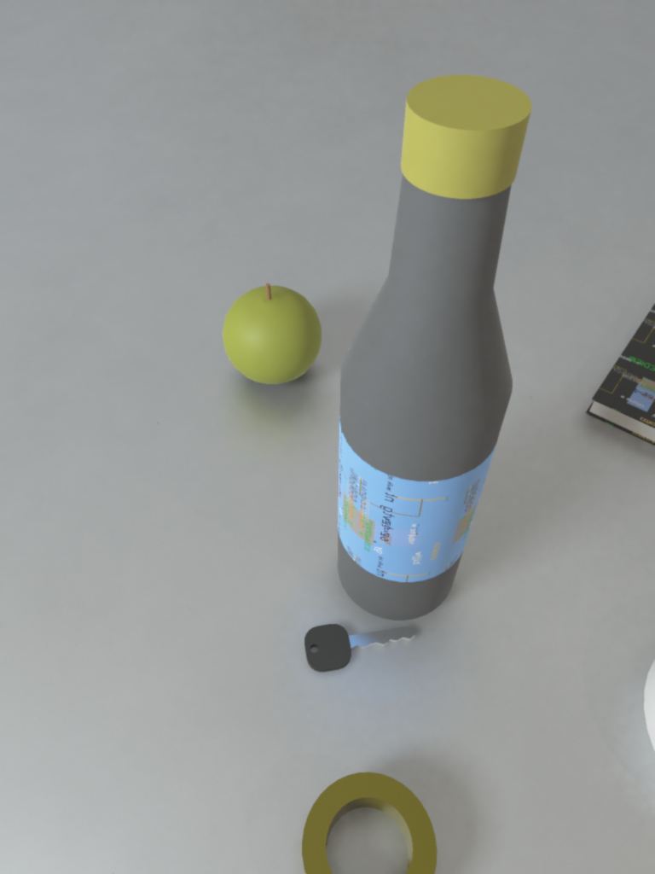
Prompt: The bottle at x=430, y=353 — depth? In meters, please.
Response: 0.198 metres.

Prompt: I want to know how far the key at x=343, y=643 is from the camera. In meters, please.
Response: 0.308 metres.

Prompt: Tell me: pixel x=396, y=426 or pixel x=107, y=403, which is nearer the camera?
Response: Pixel x=396, y=426.

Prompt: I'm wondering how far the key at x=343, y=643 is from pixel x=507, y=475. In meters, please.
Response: 0.137 metres.

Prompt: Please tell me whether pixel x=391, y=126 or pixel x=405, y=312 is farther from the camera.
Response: Pixel x=391, y=126.

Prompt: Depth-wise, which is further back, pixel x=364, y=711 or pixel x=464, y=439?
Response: Pixel x=364, y=711.

